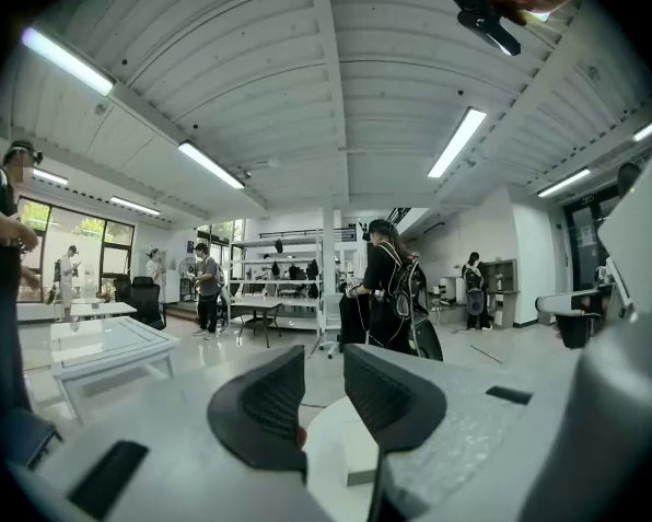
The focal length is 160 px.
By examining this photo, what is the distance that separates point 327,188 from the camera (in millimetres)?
3200

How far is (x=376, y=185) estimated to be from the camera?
3113 millimetres

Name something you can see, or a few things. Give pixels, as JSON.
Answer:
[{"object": "table", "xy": [330, 467]}]

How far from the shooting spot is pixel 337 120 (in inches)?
57.85

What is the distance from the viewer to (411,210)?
4.384 metres

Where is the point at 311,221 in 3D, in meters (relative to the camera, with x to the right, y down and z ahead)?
(-0.396, -1.065, 4.376)

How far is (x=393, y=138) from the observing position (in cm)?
186.0

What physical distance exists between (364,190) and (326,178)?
37.95 inches

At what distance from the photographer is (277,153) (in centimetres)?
214.2

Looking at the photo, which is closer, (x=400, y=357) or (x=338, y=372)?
(x=400, y=357)

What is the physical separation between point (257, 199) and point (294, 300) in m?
2.253

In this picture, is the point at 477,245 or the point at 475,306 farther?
the point at 477,245

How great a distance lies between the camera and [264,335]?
271.0 cm

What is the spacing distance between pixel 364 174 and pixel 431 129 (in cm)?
134.7

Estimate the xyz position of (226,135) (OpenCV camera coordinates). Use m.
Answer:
(-1.267, -1.630, 1.645)

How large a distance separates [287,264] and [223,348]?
6.279ft

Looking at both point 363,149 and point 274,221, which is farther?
point 274,221

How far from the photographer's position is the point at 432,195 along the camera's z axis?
131.25 inches
